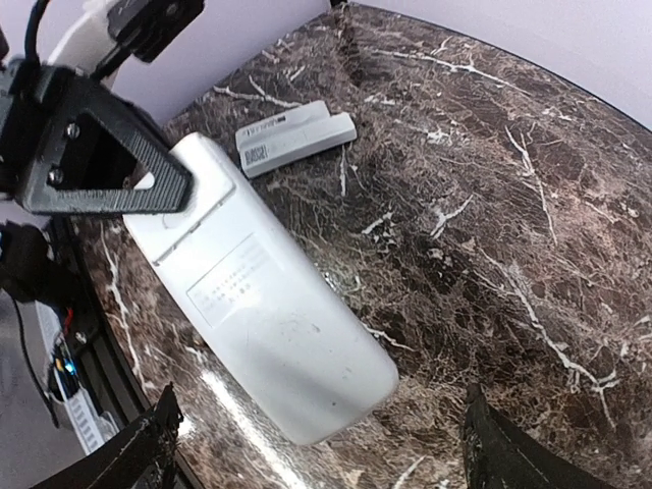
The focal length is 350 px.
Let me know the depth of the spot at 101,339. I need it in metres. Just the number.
0.380
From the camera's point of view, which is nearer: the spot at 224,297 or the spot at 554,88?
spot at 224,297
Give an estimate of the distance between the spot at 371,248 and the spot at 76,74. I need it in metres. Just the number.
0.297
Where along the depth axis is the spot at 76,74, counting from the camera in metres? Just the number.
0.116
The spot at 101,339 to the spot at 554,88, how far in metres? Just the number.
0.718
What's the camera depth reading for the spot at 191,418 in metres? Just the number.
0.312
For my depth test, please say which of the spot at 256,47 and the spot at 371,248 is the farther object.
spot at 256,47
